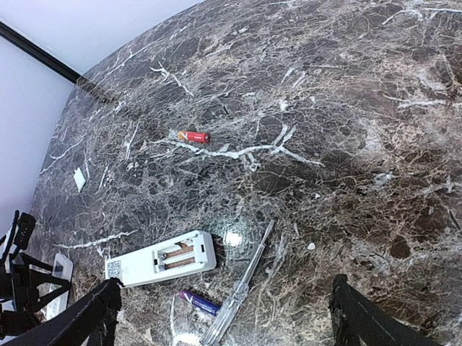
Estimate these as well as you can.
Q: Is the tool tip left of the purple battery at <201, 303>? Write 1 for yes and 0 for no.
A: 0
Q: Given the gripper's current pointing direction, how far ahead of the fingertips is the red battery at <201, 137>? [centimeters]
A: Around 19.5 centimeters.
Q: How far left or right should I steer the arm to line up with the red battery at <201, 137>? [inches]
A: Left 1.0 inches.
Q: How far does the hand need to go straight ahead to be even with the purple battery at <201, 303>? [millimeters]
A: Around 66 millimeters.
